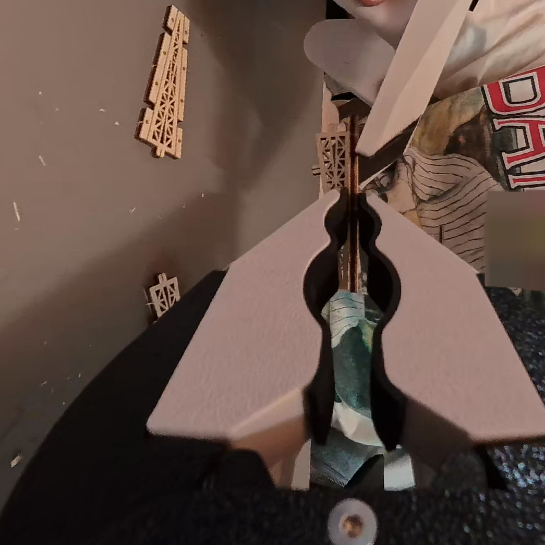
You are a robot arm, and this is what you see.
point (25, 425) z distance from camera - 13cm.
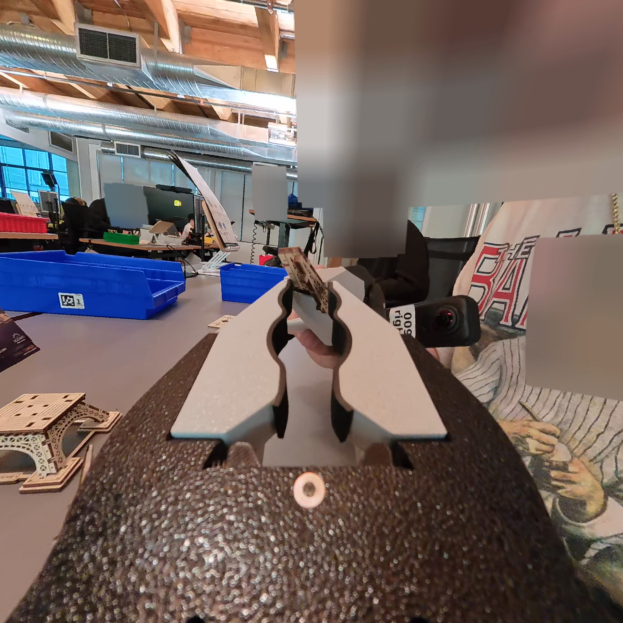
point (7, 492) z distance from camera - 18cm.
